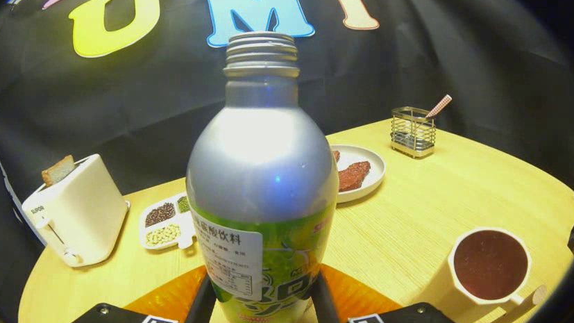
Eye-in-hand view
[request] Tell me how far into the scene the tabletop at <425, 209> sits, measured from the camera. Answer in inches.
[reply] 9.5 in
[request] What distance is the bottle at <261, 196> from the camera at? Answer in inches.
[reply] 2.7 in
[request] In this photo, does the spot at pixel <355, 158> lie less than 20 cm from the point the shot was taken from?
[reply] no
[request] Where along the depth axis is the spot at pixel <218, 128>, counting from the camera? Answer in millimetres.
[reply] 77 mm
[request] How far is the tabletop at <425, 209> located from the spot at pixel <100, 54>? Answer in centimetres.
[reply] 77.0 cm
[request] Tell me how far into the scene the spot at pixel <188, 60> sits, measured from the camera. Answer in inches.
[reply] 19.9 in
